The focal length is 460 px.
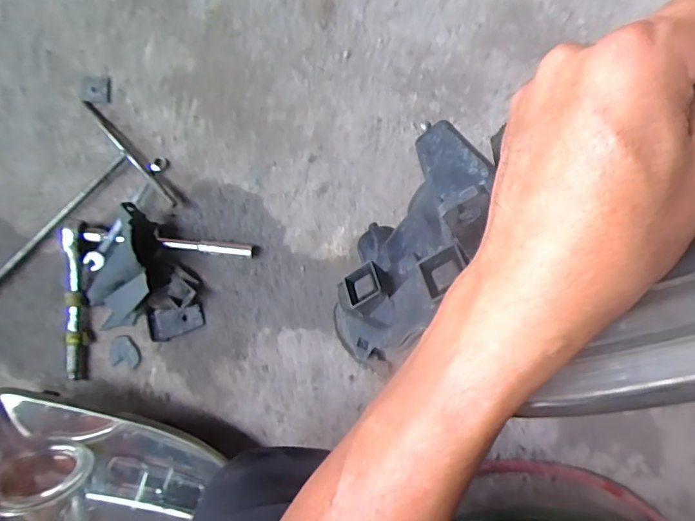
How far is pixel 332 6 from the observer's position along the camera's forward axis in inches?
22.85

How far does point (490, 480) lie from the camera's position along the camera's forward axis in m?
0.555

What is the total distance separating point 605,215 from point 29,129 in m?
0.713

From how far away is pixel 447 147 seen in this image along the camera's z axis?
0.291 meters

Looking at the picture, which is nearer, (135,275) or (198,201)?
(135,275)

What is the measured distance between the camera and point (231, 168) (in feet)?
1.897

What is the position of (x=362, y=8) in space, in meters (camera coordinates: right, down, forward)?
(0.019, -0.316, 0.578)

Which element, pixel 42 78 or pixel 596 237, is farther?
pixel 42 78

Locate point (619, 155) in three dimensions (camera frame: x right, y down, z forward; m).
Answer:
(0.085, -0.033, 0.144)

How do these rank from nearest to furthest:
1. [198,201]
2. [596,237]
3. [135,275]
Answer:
1. [596,237]
2. [135,275]
3. [198,201]

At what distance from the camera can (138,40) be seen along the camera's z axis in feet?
1.941

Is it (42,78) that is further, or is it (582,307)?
(42,78)

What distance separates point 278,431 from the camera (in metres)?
0.559

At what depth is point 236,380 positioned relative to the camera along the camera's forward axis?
0.565 meters

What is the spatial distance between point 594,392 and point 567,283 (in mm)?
81

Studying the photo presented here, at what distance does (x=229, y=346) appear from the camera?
0.566m

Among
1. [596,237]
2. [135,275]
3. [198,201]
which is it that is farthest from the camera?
[198,201]

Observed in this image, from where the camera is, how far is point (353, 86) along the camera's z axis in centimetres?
57.5

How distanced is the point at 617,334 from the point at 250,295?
44.6cm

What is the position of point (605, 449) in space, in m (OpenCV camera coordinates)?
(0.309, 0.227, 0.552)

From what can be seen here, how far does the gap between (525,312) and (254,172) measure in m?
0.471

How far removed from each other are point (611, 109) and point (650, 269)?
0.175 feet

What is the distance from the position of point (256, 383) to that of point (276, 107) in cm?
34.3
